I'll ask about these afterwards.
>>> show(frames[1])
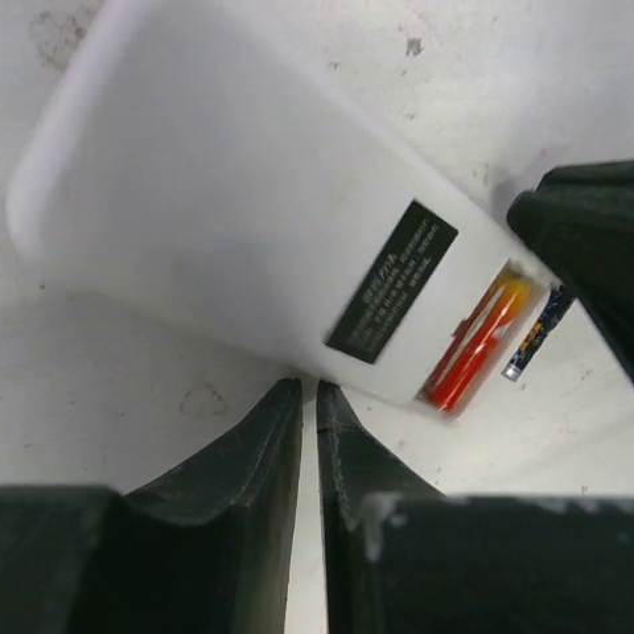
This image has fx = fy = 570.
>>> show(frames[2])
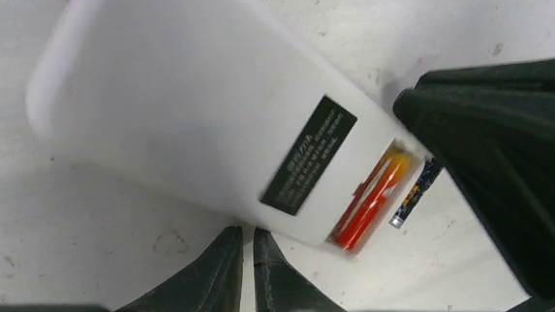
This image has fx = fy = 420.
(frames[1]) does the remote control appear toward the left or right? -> left
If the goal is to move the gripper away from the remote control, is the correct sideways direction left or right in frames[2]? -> right
